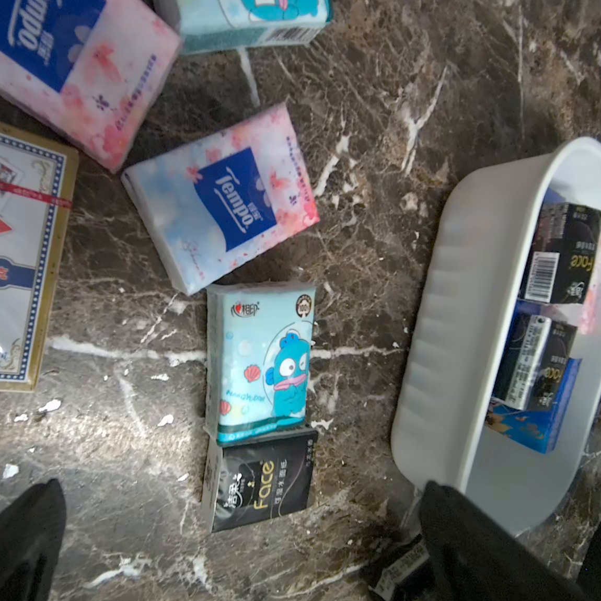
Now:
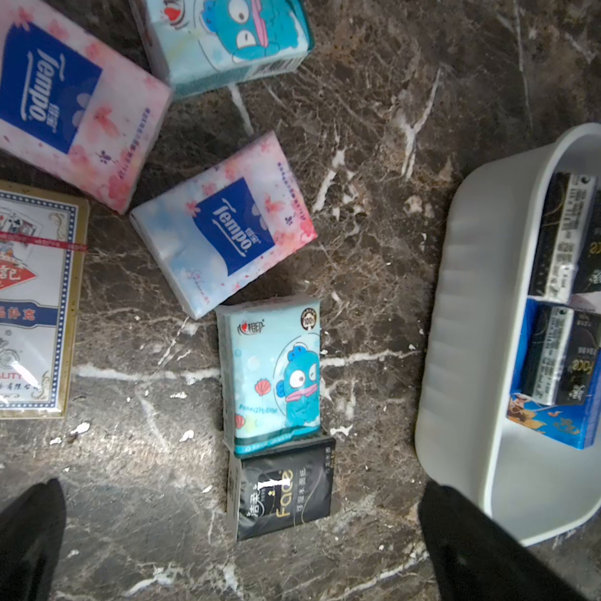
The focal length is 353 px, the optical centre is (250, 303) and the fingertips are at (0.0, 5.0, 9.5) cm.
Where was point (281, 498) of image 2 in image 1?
[260, 489]
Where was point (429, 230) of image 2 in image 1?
[422, 229]
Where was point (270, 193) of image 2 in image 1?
[276, 168]
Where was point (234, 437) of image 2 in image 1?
[218, 424]
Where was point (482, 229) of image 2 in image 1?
[475, 232]
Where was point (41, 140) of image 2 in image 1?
[29, 72]
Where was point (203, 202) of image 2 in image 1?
[205, 168]
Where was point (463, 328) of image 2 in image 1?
[450, 329]
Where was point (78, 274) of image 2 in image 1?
[61, 233]
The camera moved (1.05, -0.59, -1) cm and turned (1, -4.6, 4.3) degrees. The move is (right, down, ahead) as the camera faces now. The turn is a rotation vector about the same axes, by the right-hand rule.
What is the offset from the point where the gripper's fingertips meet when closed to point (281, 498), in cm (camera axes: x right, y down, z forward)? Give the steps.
Same point in image 1: (260, 489)
Lens distortion: small
With the camera's turn undone = (260, 489) rotated by (-1, 4.6, -4.3) degrees = (303, 496)
Disparity in x = 303 − 281 = 22 px
Pixels from centre = 303 − 250 = 53 px
Depth = (focal length × move right − pixels from centre × move ahead) / disparity = (353 × 1.05 − 53 × (-1)) / 22 = (370.65 − (-53)) / 22 = 423.65 / 22 = 19.3 cm
Right of the camera ≈ 1.7 cm
Down from the camera ≈ 10.0 cm
From the fingertips = (right, down, depth) − fingertips = (1.7, 10.0, 19.3) − (0.0, 5.0, 9.5) = (1.7, 5.0, 9.8) cm
Between the fingers? no
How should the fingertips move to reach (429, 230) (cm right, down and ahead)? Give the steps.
Same point in image 1: (422, 229)
Lens distortion: small
With the camera's turn undone = (422, 229) rotated by (-1, 4.6, -4.3) degrees = (452, 218)
Disparity in x = 452 − 429 = 23 px
Pixels from centre = 452 − 250 = 202 px
Depth = (focal length × move right − pixels from centre × move ahead) / disparity = (353 × 1.05 − 202 × (-1)) / 23 = (370.65 − (-202)) / 23 = 572.65 / 23 = 24.9 cm
Right of the camera ≈ 12.7 cm
Down from the camera ≈ -4.8 cm
From the fingertips = (right, down, depth) − fingertips = (12.7, -4.8, 24.9) − (0.0, 5.0, 9.5) = (12.7, -9.8, 15.4) cm
Between the fingers? no
